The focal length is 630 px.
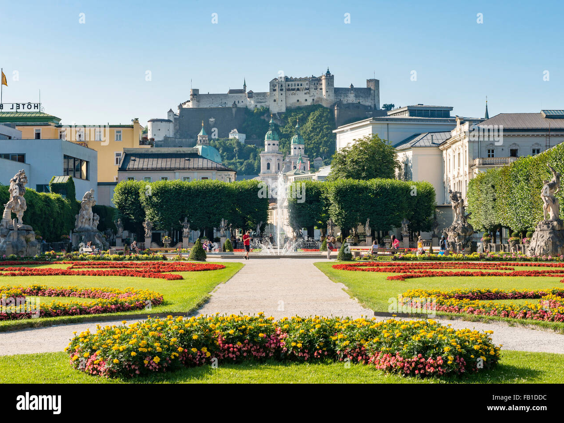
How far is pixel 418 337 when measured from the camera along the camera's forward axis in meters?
9.00

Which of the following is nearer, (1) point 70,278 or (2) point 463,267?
(1) point 70,278

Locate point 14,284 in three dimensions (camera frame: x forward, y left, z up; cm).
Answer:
(2013, 853, -233)

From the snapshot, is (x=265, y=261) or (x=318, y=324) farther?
(x=265, y=261)

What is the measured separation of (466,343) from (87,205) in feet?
126

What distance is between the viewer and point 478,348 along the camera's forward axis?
349 inches

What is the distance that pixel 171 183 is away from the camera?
198ft

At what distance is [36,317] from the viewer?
45.8 ft

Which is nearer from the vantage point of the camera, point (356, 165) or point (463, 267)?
point (463, 267)

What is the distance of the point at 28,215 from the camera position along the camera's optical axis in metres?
43.1

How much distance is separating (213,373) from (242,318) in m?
1.70

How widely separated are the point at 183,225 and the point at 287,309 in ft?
147

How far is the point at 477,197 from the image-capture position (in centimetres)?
5473

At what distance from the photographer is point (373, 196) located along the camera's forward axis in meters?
59.9

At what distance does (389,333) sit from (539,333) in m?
4.55

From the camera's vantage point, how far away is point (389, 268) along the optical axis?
27.8m

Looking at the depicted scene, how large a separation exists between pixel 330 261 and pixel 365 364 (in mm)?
26825

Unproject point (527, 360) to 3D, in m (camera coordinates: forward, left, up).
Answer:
(9.65, -3.76, -2.28)

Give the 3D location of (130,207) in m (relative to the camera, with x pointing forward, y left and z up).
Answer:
(61.49, 14.76, 0.39)

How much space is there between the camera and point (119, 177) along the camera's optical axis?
7636 centimetres
